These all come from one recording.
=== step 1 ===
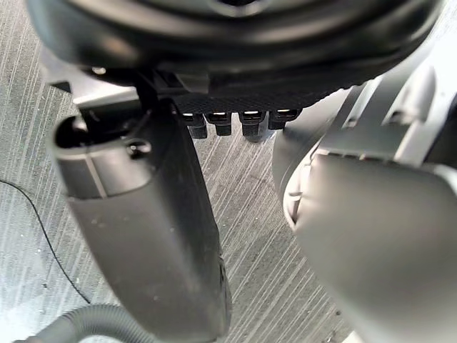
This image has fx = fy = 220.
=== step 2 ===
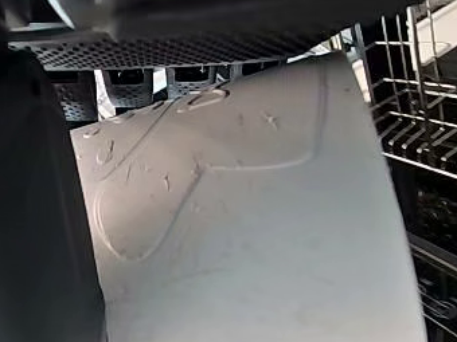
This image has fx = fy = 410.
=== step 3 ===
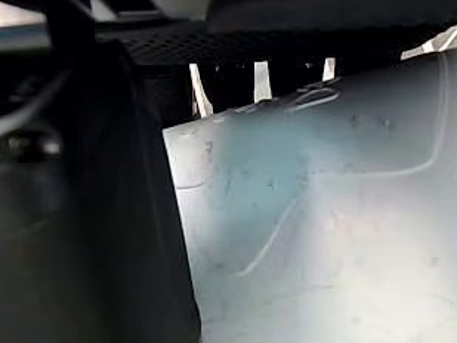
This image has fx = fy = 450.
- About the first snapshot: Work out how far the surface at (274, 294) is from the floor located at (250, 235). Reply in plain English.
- Straight line: 204 mm.
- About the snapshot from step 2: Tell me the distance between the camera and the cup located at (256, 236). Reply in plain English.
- 83 mm from the camera.
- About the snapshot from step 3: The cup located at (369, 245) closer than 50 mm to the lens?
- no
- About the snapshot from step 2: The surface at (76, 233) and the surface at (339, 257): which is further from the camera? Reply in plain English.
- The surface at (339, 257).
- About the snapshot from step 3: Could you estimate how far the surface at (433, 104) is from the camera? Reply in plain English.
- Maybe 79 mm.
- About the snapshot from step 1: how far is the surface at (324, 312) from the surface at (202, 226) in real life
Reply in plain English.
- Roughly 766 mm in a straight line.
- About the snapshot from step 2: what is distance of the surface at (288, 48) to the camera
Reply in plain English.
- Around 81 mm.
